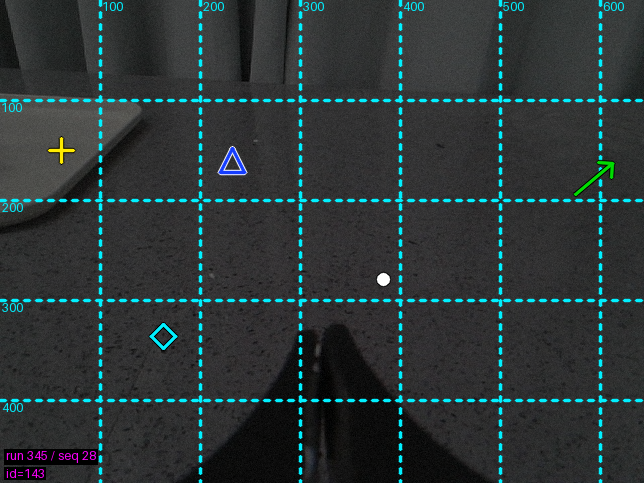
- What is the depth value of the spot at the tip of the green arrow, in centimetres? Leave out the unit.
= 41
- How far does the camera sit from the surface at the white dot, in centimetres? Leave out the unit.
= 26
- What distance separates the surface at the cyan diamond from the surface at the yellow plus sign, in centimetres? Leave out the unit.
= 24
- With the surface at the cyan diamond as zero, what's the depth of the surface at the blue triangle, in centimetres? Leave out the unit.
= 17
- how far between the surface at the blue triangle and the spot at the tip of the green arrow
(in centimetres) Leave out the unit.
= 31
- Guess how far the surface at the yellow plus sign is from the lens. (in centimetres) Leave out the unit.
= 38
